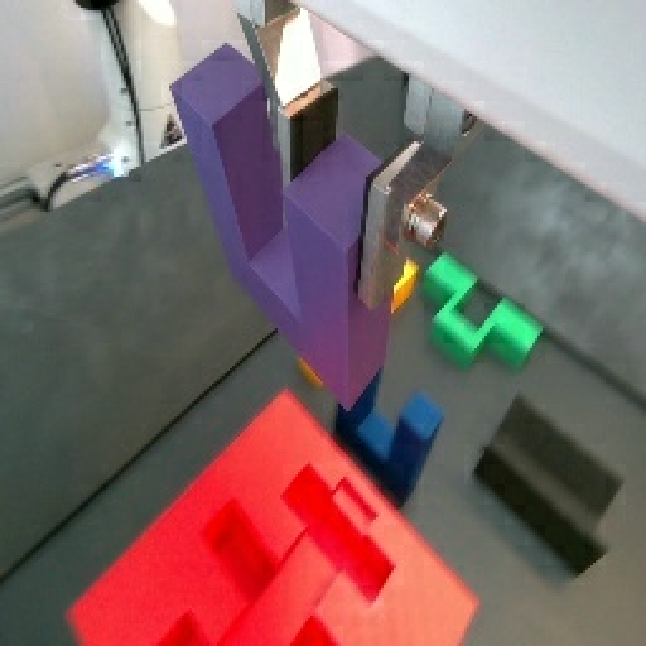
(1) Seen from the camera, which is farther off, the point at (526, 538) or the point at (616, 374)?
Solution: The point at (616, 374).
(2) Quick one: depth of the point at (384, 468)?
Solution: Roughly 41.5cm.
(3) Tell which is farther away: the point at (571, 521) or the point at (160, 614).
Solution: The point at (571, 521).
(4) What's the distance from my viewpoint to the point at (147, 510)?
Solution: Roughly 39.9cm.
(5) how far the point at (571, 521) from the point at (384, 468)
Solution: Roughly 17.8cm.
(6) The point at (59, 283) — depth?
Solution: Roughly 38.6cm.
